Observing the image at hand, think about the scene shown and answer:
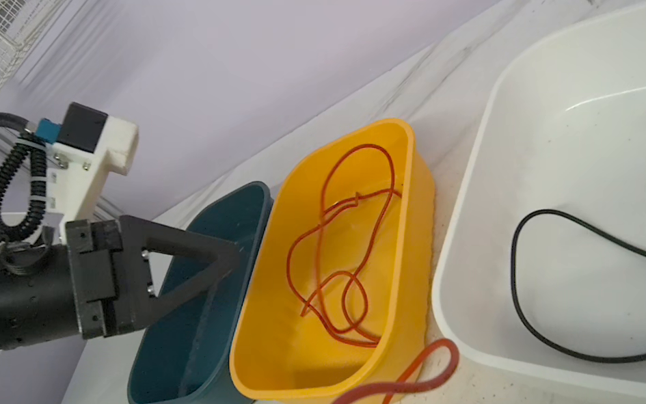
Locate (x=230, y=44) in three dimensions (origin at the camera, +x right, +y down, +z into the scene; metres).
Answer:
(-0.130, -0.203, 0.648)

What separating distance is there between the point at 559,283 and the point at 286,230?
256 mm

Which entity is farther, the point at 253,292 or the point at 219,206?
the point at 219,206

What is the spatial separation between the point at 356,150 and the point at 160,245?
0.782 ft

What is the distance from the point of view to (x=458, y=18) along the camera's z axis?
1.940ft

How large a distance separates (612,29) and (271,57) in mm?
433

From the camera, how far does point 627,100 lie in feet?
1.148

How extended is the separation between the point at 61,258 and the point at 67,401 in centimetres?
55.9

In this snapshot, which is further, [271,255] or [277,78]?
[277,78]

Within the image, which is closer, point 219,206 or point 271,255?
point 271,255

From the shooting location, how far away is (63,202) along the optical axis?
0.288 metres

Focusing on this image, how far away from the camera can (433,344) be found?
332 mm

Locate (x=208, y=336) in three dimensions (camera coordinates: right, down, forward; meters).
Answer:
(-0.135, 0.149, 0.530)

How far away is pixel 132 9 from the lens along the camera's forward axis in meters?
0.625

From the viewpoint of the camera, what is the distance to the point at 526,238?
1.110 feet

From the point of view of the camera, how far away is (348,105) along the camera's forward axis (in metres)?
0.632

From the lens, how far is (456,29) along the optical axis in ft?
1.857
